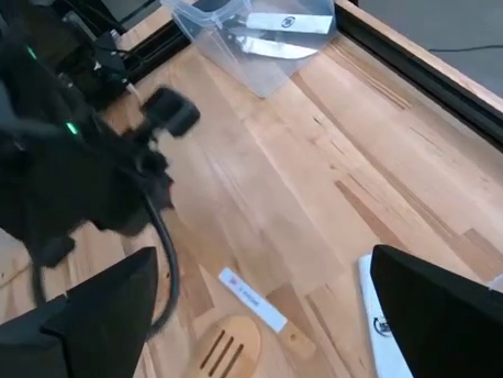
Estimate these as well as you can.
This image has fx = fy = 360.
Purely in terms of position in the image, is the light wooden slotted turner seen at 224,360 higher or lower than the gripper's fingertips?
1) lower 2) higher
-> 1
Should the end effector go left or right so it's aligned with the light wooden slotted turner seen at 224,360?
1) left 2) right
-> 1
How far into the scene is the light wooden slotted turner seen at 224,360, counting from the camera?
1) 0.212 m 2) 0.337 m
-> 2
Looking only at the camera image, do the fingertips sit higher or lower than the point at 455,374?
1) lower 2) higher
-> 2
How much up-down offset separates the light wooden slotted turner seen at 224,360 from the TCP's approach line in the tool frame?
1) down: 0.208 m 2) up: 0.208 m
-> 1
